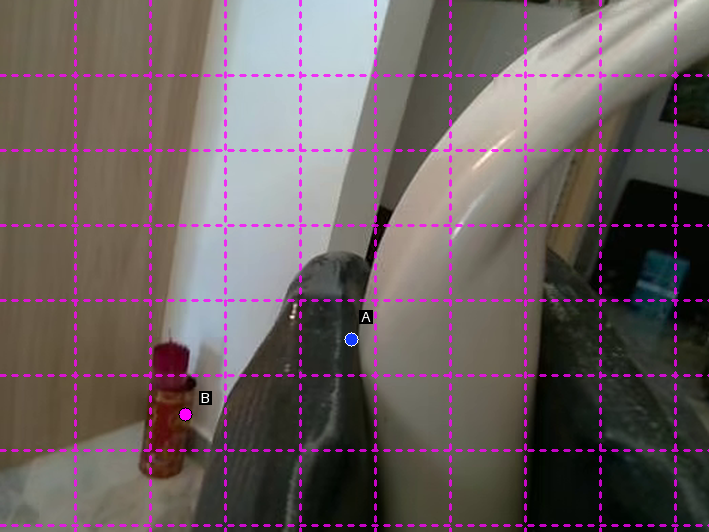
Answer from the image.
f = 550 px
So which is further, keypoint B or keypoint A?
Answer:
keypoint B
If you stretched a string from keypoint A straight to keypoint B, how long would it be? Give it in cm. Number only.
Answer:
123.9
